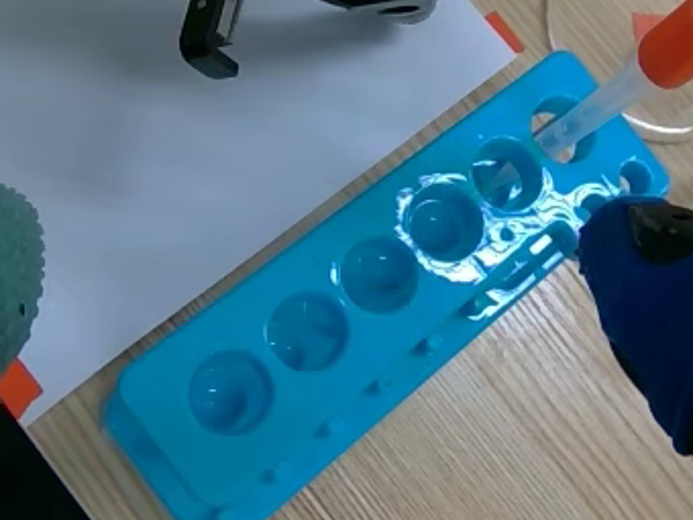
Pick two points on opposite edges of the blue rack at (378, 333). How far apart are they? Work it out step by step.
Real size ≈ 5.8 cm
Opposite edges: (321, 222), (438, 369)
Size in the image = √((438 − 321)² + (369 − 222)²) = 188 px
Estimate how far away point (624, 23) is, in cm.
32.3
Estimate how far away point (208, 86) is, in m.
0.273
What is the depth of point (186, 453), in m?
0.206
